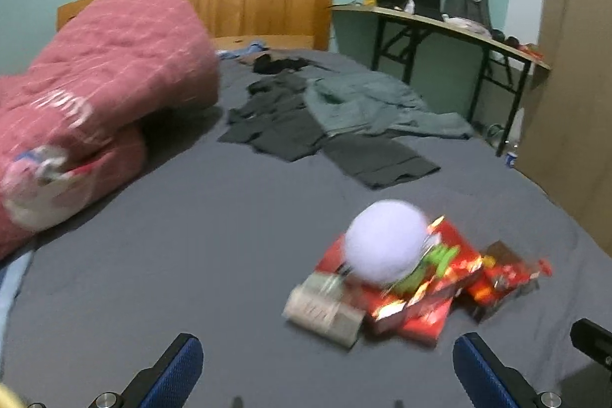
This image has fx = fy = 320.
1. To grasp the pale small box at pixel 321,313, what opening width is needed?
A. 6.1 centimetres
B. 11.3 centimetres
A
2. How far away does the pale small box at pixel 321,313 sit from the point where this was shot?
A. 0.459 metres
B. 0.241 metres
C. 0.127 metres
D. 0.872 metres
B
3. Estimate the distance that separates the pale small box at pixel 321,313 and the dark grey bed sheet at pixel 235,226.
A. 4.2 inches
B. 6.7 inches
B
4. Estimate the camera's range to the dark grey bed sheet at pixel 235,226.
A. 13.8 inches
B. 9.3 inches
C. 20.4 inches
A
